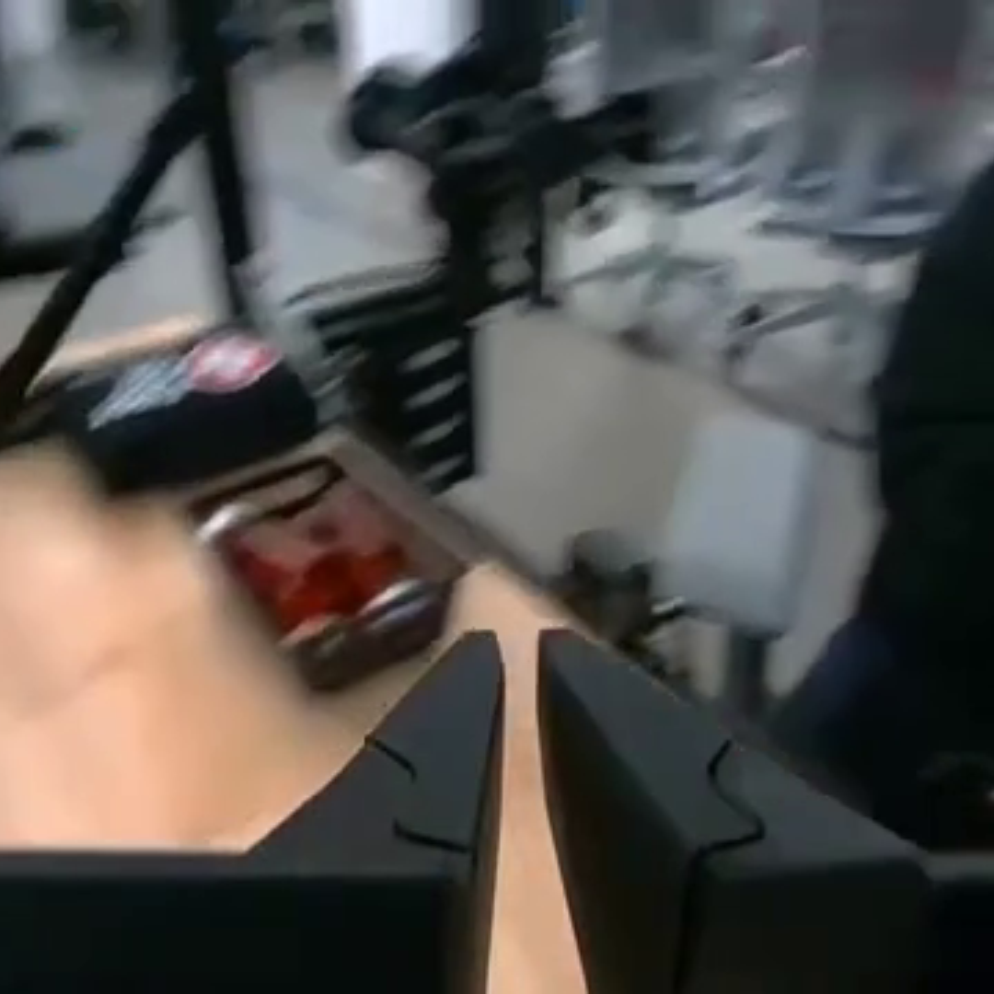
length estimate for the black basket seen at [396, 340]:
25 centimetres
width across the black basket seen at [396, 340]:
14 centimetres
